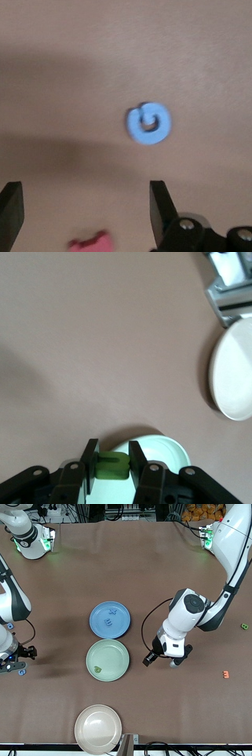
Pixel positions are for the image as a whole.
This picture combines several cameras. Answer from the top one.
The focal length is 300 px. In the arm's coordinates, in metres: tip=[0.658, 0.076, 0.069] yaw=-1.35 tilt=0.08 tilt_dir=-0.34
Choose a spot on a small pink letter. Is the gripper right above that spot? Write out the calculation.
Small pink letter: pixel (90, 246)
Where the gripper would land: (87, 154)
Error right in the image ≈ 0.001 m
Error up in the image ≈ -0.071 m
Image right, in the arm's axes = (cos(yaw), sin(yaw)) = (cos(-1.35), sin(-1.35)) = (0.219, -0.976)
Image up, in the arm's axes = (-sin(yaw), cos(yaw)) = (0.976, 0.219)
Move = error right · image right + error up · image up = 0.001 · (0.219, -0.976) + (-0.071) · (0.976, 0.219) = (-0.069, -0.017) m
New position = tip + move = (0.658, 0.076) + (-0.069, -0.017) = (0.589, 0.059) m
Length of the move = √((-0.069)² + (-0.017)²) = 0.071 m
Lined up (within 0.02 m)? 0.071 ≥ 0.02, so no
